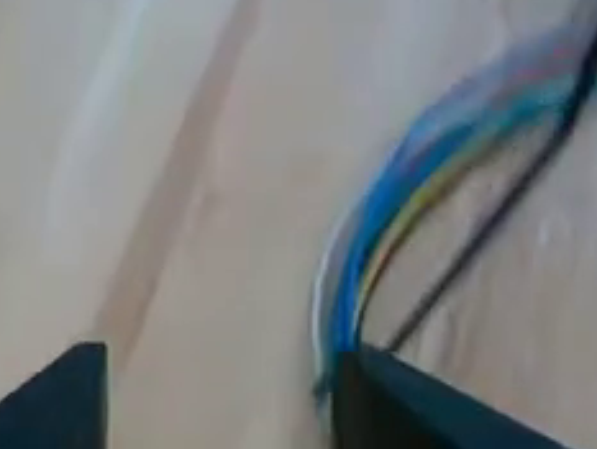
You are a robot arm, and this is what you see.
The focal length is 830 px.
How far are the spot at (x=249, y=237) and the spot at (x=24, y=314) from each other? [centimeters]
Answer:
8.5 centimetres
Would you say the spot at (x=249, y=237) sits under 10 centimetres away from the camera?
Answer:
no
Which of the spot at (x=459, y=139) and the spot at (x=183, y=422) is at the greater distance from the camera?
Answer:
the spot at (x=459, y=139)
